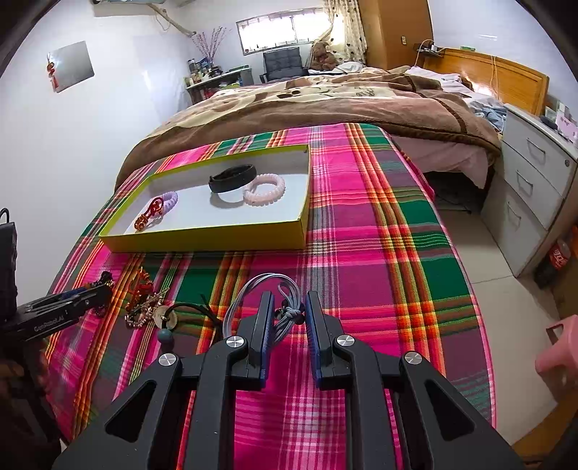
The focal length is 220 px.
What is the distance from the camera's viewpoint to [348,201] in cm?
22.2

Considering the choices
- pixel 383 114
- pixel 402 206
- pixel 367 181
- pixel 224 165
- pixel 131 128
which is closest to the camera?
pixel 402 206

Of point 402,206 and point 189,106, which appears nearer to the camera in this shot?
point 402,206

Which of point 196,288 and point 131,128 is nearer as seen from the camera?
point 196,288

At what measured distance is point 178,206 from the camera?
0.28m

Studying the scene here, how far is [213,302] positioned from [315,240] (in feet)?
0.34

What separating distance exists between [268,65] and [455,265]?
116.35 inches

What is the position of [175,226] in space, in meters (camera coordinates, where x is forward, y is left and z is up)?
(0.251, 0.138, 0.020)

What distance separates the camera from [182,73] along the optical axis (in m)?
1.92

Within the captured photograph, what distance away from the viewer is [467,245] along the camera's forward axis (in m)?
0.71

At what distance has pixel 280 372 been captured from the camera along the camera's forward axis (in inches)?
4.90

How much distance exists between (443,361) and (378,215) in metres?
0.14

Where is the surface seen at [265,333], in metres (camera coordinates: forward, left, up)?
(0.085, 0.009, -0.037)

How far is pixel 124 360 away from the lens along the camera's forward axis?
13.7 centimetres

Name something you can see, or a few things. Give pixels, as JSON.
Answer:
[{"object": "grey cord bracelet", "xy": [260, 289]}]

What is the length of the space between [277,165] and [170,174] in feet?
0.60

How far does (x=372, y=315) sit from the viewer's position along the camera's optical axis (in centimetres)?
13.9

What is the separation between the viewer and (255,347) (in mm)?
75
